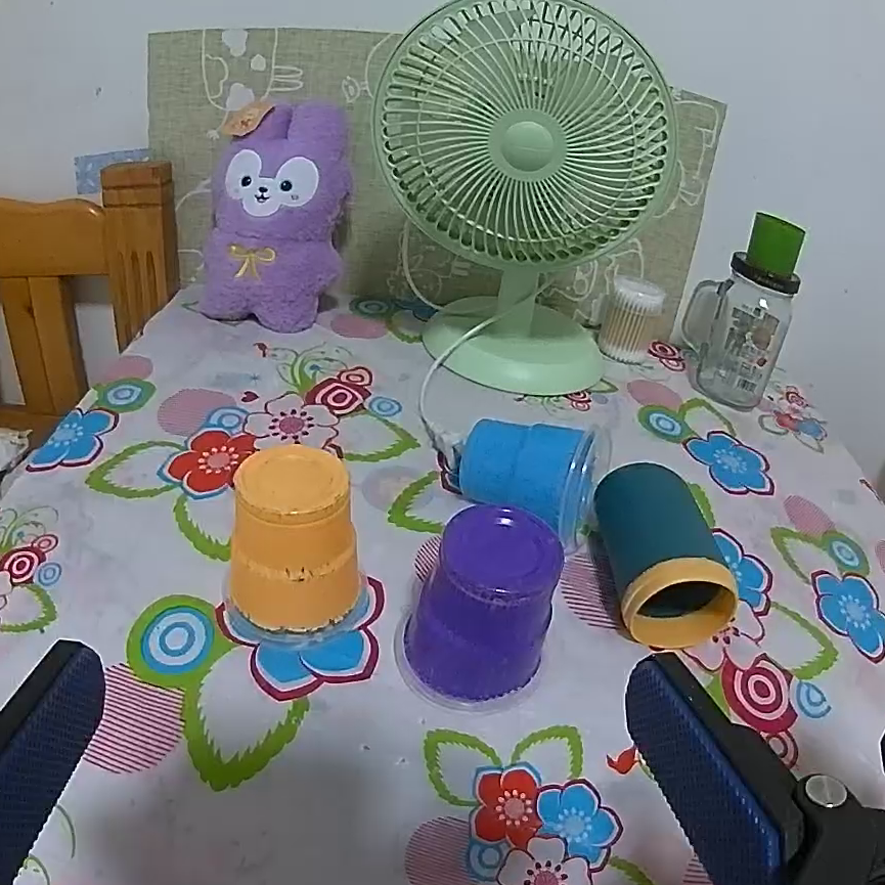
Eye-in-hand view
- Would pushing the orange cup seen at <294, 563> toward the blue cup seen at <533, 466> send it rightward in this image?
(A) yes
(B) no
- A
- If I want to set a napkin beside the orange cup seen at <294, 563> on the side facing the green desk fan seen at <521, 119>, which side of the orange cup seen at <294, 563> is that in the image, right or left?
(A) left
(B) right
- B
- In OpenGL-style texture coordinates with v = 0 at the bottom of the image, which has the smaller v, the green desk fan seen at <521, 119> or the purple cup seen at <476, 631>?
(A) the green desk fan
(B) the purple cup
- B
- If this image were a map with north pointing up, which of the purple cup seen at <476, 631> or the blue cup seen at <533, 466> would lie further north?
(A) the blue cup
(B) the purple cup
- A
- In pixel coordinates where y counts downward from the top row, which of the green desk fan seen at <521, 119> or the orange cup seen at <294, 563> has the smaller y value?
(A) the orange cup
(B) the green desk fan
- B
